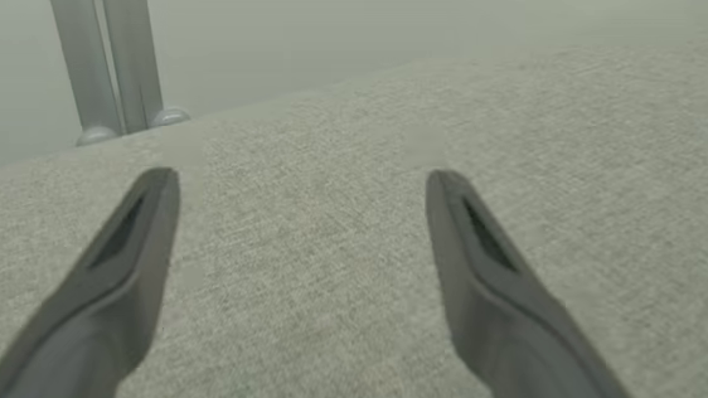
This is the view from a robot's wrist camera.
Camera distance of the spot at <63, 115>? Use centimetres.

The depth is 50.6 centimetres.

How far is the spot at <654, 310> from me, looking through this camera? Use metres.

Around 0.153 metres.

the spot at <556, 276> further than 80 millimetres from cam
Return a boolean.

true

